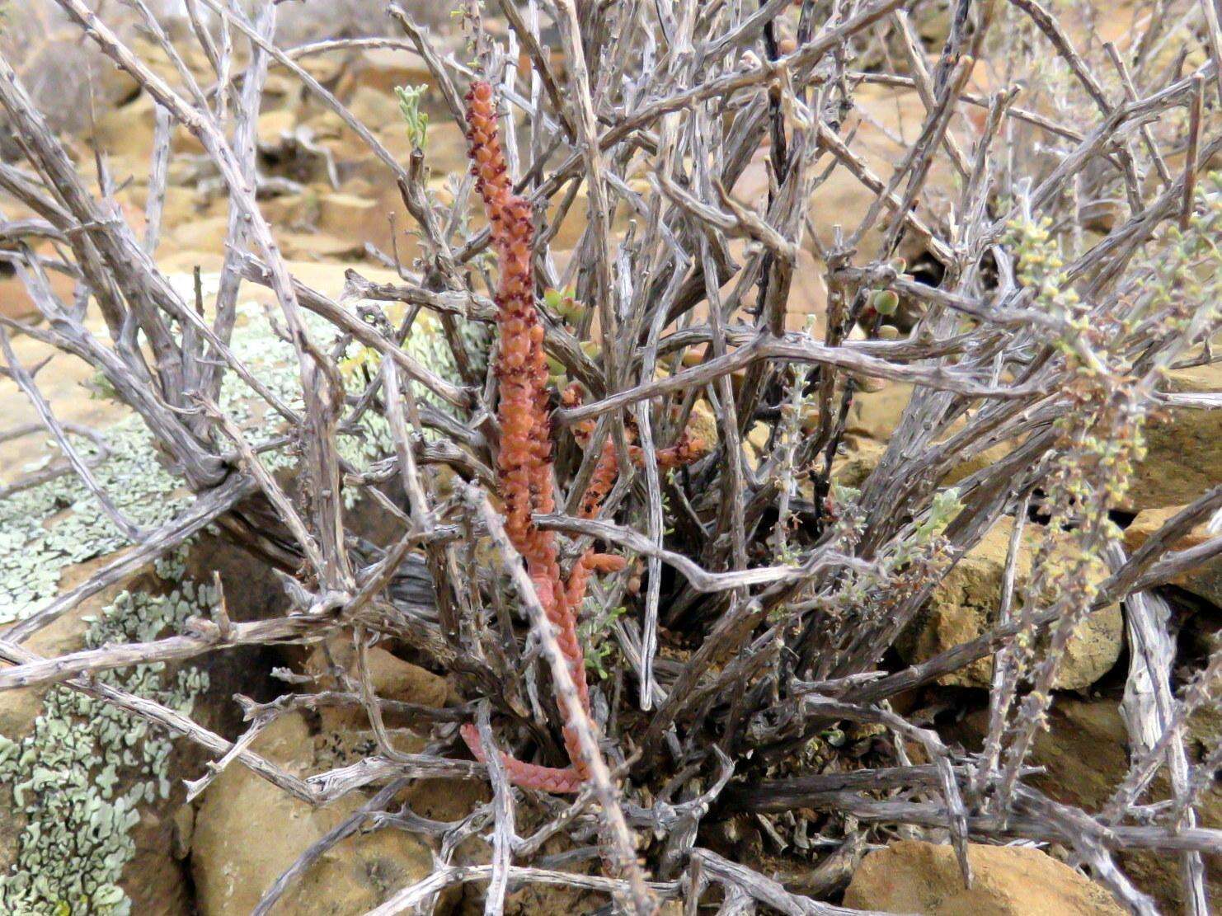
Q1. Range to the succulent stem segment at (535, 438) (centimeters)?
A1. 30.8

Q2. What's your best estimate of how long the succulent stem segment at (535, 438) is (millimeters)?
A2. 175

